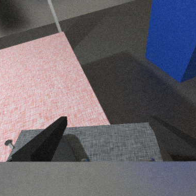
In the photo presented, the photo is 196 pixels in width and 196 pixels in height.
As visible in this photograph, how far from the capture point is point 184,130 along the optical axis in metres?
0.982

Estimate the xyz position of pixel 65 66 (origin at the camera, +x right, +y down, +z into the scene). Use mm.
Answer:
(-178, -175, 680)

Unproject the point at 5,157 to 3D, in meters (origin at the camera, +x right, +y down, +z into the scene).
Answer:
(-0.278, 0.177, 0.376)

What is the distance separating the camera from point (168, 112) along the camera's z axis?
1.120 m

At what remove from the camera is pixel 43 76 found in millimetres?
645

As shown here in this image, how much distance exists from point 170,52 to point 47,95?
52.60 inches

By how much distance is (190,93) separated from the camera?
121.7cm

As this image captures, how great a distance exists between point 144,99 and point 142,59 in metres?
0.742

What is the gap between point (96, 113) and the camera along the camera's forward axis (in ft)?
1.409

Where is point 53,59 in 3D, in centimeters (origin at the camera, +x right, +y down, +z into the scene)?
(-26.8, -23.4, 75.5)

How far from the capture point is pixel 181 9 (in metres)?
1.036

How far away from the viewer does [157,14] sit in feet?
4.258

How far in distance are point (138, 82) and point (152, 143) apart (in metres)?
1.199

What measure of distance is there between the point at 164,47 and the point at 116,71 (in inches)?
23.64

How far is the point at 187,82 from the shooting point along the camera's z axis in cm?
132.2

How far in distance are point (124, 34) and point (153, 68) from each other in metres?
1.198

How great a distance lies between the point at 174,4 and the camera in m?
1.079
